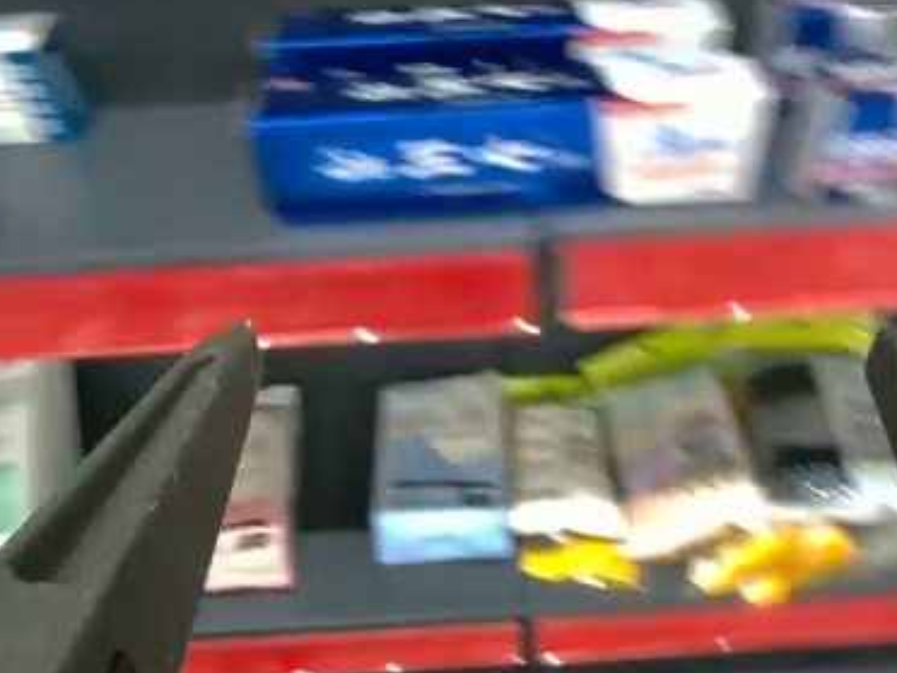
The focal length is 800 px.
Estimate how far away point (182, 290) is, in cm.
37.4
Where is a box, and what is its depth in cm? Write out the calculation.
Pixel: (440, 445)
Opposite edges: (377, 471), (504, 465)
Apparent size = sqrt((504 - 377)**2 + (471 - 465)**2) = 127 px
Physical size ~ 11.6 cm
Depth = focal length * physical size / apparent size = 800 * 11.6 / 127 = 73.1 cm
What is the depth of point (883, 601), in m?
0.646
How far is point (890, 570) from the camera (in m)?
0.654
